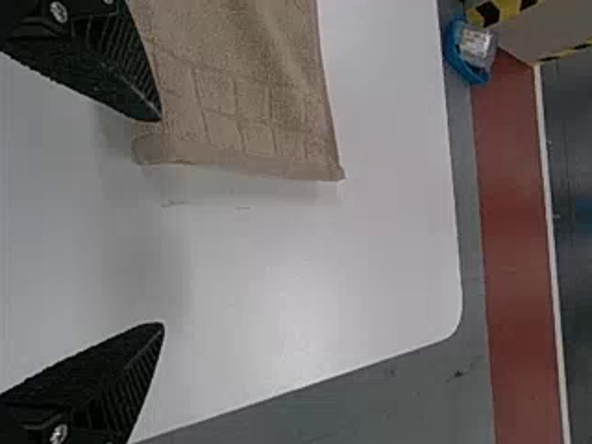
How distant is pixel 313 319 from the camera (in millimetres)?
316

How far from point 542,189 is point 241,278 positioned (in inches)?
108.11

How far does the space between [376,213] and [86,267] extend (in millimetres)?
238

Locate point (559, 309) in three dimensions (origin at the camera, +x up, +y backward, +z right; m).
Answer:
(-0.566, -2.459, 1.693)

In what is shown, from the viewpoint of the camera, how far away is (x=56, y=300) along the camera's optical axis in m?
0.218

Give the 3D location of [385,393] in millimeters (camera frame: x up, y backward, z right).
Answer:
(-646, -1494, 340)

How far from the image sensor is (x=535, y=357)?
2216 mm

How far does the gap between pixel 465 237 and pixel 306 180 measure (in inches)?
70.30

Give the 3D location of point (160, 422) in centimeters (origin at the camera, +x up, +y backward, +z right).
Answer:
(-11.9, -24.3, -8.0)

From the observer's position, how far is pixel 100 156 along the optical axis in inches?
9.28

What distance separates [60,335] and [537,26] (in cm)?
257.7

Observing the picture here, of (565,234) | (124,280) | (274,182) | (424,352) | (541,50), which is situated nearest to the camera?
(124,280)

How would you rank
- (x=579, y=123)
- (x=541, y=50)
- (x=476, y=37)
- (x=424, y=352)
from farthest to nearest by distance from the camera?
(x=579, y=123)
(x=541, y=50)
(x=476, y=37)
(x=424, y=352)

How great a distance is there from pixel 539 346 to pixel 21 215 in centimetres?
268.3

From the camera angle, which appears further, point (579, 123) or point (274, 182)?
point (579, 123)

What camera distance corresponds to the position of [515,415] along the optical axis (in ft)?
6.684

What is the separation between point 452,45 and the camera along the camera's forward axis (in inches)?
73.78

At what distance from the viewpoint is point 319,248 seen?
0.325 m

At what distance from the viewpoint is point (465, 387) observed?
1.803 metres

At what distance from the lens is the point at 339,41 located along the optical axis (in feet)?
1.177

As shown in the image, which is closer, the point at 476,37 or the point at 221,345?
the point at 221,345

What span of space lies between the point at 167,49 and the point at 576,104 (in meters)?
3.658

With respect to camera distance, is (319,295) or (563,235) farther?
(563,235)
